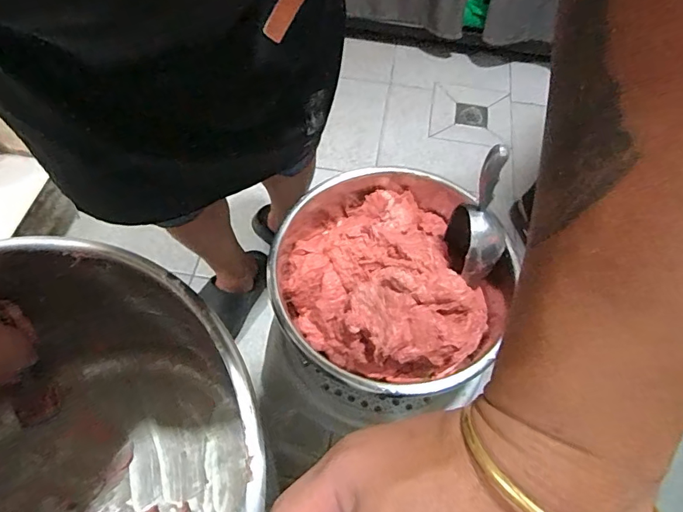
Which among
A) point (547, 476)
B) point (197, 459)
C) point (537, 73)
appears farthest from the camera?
point (537, 73)

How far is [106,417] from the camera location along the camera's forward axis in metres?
0.651

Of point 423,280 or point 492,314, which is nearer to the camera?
point 423,280

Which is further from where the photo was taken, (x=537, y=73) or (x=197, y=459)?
(x=537, y=73)

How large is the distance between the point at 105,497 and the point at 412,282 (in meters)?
0.493

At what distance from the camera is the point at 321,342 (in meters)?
0.522

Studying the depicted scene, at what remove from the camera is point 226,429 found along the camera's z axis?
0.636 m

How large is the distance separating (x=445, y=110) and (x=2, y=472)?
1381 mm

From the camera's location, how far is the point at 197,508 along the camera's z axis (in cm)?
59.1

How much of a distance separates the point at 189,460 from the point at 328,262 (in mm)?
349

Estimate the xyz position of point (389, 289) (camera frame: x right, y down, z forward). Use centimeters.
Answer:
(4.9, 3.5, 46.8)

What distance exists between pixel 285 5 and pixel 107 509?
0.640m

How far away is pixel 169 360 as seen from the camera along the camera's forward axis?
0.668 meters

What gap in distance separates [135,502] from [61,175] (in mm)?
434

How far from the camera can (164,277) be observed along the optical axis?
434mm

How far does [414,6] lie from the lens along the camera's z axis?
1438mm

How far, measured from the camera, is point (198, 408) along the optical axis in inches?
25.51

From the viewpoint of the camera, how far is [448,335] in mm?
452

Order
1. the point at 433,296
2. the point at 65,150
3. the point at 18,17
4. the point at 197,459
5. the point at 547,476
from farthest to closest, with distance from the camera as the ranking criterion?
1. the point at 197,459
2. the point at 65,150
3. the point at 433,296
4. the point at 18,17
5. the point at 547,476

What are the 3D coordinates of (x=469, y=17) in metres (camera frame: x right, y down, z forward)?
(0.401, -0.746, 1.417)

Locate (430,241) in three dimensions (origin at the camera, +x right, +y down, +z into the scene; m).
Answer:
(0.105, -0.017, 0.537)

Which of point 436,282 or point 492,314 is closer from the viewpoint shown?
point 436,282

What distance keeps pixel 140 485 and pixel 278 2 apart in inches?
24.07
